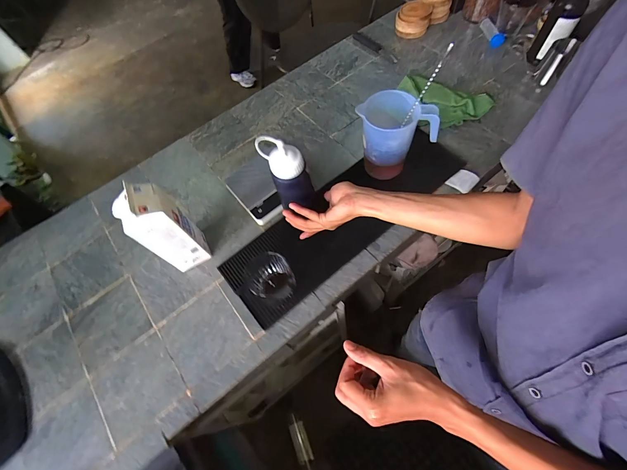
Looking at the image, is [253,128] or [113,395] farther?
[253,128]

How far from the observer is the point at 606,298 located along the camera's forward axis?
0.860ft

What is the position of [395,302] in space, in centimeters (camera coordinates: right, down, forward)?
(39.0, 32.2, 143.7)

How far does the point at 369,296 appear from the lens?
1.403 meters

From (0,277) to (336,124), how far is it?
89.8 cm

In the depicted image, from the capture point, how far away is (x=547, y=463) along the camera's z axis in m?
0.323

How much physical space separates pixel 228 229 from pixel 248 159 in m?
0.209

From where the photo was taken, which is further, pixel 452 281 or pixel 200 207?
pixel 452 281

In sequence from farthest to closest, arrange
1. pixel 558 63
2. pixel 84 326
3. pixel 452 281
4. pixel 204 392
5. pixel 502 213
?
pixel 452 281, pixel 558 63, pixel 84 326, pixel 204 392, pixel 502 213

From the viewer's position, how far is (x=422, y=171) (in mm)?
764

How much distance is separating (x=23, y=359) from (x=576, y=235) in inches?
36.68

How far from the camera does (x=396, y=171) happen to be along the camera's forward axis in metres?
0.699

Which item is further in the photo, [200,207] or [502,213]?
[200,207]

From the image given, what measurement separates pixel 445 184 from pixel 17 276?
1021mm

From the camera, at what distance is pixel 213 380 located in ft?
1.872

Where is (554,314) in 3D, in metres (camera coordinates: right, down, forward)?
(0.247, 0.081, 0.311)

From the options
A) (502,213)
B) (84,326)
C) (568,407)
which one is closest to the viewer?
(568,407)

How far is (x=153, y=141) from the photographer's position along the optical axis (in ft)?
5.984

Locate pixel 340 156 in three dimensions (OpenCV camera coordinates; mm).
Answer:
(70, -200, 776)

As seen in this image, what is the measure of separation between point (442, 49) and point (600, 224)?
864mm

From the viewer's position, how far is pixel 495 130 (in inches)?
29.85

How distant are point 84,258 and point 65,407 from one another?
31.1 cm

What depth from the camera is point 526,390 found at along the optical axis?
357mm
